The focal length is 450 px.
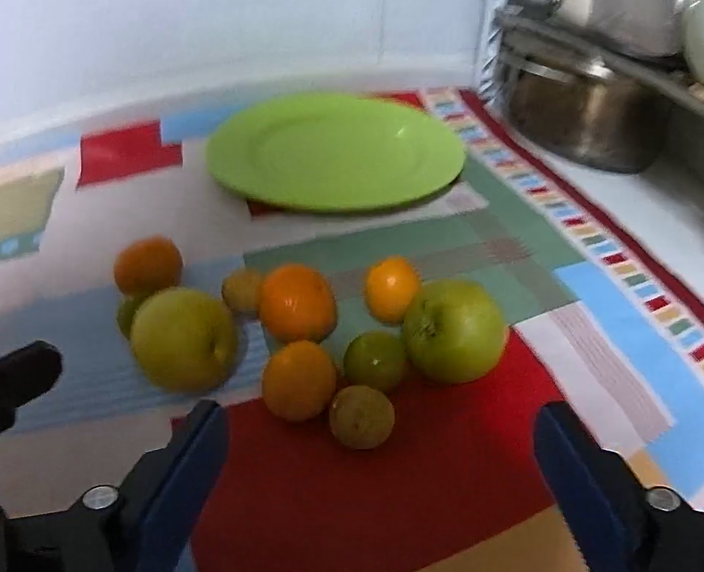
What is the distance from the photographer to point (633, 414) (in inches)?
7.80

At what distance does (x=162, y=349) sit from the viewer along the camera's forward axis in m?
0.183

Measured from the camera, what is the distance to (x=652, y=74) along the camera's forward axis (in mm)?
282

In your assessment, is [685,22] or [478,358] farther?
[685,22]

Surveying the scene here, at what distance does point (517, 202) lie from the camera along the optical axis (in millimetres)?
343

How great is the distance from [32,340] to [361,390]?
0.657ft

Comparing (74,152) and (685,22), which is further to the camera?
(74,152)

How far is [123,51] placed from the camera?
36.6cm

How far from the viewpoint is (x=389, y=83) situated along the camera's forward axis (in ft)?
1.563

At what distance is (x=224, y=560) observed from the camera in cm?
14.9

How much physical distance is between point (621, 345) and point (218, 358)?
0.222 m

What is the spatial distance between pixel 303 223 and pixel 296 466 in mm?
176

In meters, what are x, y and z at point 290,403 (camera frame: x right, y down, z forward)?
(-0.026, 0.049, 0.185)

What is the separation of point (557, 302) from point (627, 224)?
0.471 feet

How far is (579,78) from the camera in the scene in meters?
0.349

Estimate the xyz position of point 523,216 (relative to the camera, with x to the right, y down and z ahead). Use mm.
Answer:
(132, -53, 330)

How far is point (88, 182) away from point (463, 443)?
370 mm

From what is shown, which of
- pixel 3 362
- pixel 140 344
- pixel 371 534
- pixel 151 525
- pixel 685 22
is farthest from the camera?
pixel 685 22

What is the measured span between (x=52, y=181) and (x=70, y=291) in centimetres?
17.7

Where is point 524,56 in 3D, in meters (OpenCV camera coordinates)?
(0.170, -0.229, 0.387)

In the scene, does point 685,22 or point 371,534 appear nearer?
point 371,534

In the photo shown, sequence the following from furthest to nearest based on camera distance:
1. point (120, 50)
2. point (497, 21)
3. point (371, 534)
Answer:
point (497, 21) > point (120, 50) > point (371, 534)

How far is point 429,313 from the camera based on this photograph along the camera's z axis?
202mm
